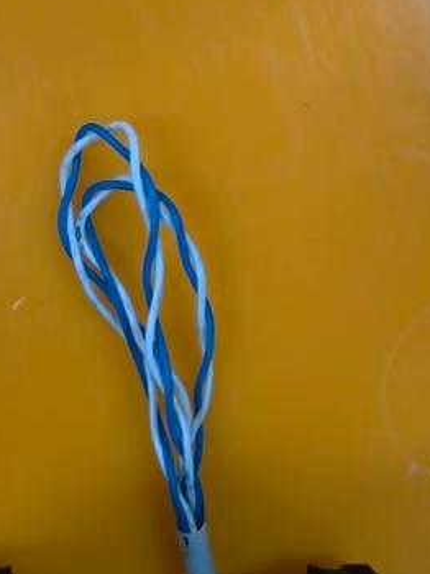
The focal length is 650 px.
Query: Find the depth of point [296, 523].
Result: 10 cm
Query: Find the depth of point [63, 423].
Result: 10 cm
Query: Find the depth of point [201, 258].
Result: 9 cm
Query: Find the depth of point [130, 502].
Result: 10 cm
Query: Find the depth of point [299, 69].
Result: 9 cm
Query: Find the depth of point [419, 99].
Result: 9 cm
